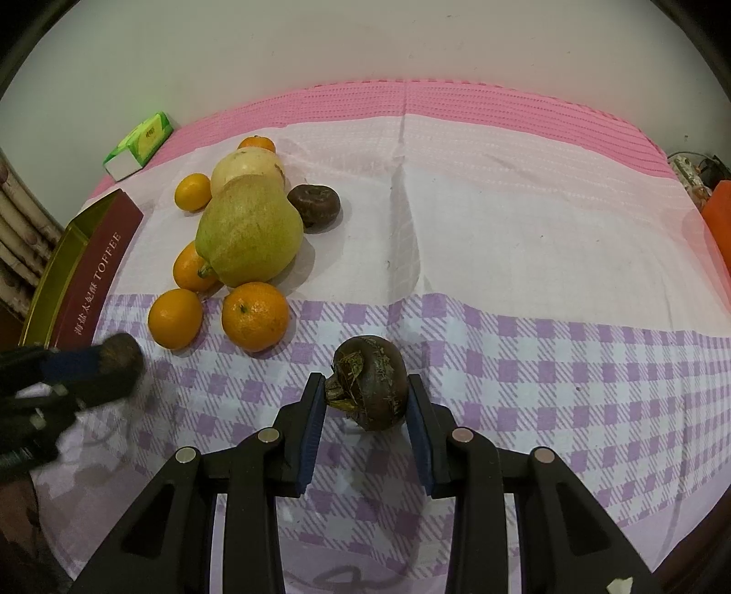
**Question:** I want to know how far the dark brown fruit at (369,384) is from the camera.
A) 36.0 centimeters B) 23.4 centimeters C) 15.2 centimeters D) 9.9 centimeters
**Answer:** D

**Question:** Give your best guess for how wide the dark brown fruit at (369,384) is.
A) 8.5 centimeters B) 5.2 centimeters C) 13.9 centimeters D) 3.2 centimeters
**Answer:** D

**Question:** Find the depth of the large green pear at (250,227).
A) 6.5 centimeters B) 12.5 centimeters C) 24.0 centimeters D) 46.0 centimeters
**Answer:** B

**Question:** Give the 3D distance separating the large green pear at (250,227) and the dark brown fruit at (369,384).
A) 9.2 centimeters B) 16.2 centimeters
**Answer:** A

